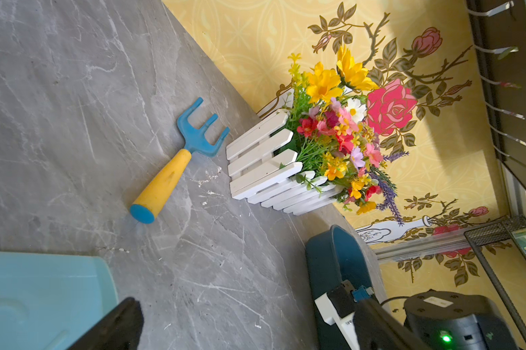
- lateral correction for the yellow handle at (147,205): Left by 9.2 centimetres
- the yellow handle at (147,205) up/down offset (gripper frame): Down by 2.5 centimetres
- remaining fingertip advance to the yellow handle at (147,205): 11.9 centimetres
